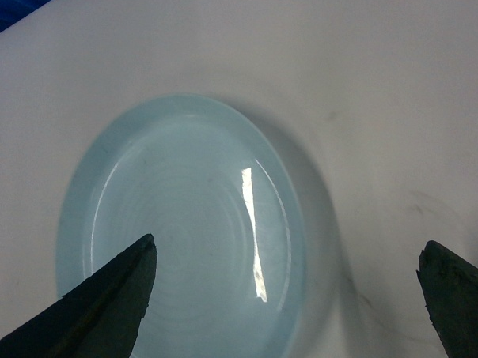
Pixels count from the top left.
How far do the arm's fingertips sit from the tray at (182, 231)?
10.5 cm
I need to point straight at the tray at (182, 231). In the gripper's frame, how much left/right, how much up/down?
left by 5.5 cm and down by 5.5 cm
